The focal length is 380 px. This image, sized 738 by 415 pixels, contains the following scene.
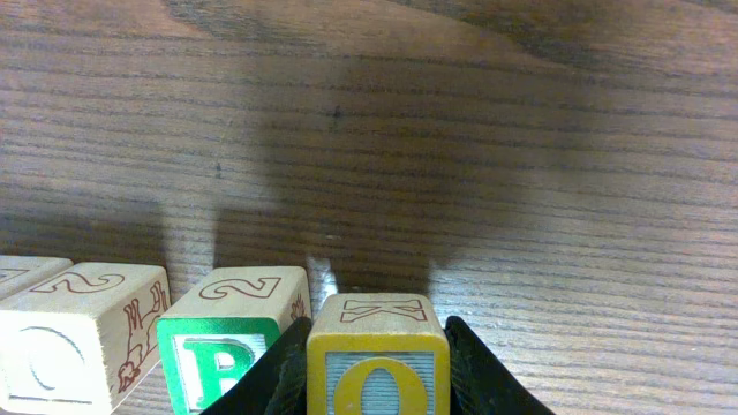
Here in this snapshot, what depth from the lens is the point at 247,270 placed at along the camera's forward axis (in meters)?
0.113

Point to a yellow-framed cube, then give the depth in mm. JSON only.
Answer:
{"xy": [377, 375], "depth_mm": 76}

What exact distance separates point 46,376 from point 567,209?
145 mm

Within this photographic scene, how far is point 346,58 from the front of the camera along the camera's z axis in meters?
0.100

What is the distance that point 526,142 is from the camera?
0.103 m

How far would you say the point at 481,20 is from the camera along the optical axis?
9.6cm

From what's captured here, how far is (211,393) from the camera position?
0.093 metres

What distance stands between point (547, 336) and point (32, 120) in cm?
16.7

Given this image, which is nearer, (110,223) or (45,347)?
(45,347)

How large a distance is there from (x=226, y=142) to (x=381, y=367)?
0.242 ft

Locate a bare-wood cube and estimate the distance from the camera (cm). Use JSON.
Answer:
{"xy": [69, 339], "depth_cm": 9.0}

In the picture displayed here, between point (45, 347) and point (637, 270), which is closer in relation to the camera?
point (45, 347)

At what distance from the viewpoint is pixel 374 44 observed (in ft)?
0.323

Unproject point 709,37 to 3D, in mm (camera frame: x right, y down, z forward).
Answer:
(86, -44, 95)

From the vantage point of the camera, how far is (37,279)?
10.5cm

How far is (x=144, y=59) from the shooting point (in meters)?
0.102

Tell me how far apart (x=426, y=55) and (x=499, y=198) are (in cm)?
4.5

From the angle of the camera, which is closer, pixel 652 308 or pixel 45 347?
pixel 45 347

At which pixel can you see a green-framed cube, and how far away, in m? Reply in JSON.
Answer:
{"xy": [219, 360], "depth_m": 0.090}

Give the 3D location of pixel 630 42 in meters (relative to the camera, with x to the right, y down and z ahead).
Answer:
(0.067, -0.043, 0.096)
